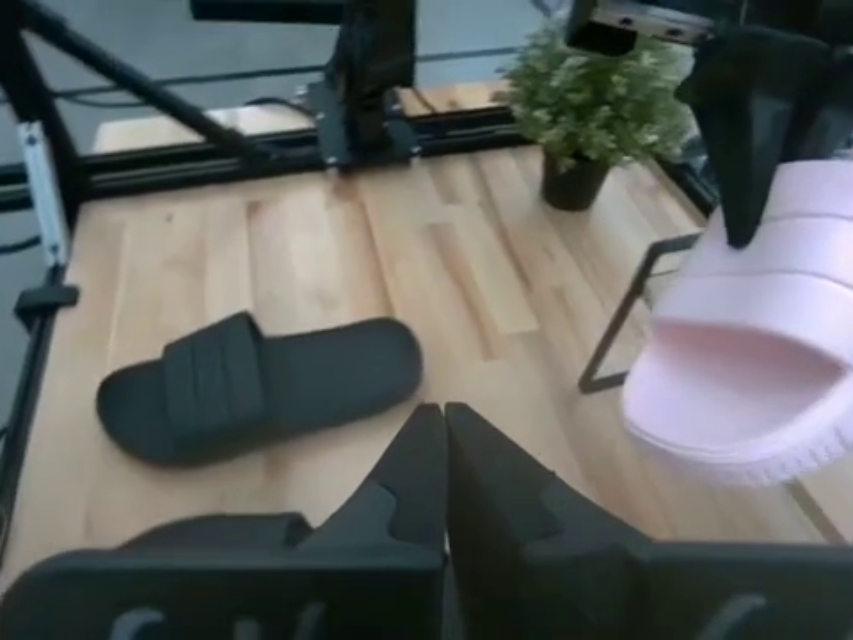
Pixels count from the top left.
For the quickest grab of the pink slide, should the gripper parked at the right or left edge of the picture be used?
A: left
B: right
B
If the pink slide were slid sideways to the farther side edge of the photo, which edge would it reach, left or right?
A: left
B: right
A
